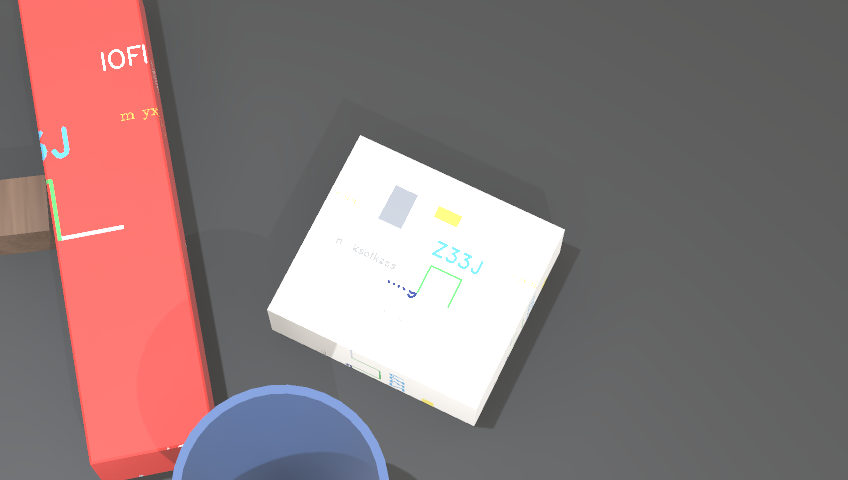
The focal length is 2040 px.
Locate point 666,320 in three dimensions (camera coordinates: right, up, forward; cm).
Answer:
(9.2, -3.1, 77.4)

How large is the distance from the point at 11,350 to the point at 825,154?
1.057 feet

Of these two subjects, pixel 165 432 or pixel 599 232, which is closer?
pixel 165 432

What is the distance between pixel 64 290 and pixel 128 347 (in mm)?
32

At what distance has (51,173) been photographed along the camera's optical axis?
0.75m

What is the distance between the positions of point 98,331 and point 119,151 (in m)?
0.07

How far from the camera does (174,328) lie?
2.410ft

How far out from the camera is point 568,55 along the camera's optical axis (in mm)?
807

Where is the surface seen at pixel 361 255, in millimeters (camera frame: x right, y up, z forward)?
(-23, -6, 751)

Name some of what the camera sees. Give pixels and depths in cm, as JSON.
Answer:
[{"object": "box", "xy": [416, 279], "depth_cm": 74.8}]

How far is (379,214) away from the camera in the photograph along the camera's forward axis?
75.6cm

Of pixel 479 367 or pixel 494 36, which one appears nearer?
pixel 479 367

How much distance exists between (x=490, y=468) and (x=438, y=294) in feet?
0.22

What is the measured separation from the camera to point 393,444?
0.76 m

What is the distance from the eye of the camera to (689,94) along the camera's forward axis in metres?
0.80

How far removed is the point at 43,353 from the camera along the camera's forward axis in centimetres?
76.9

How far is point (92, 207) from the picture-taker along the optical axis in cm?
74.9

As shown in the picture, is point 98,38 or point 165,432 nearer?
point 165,432
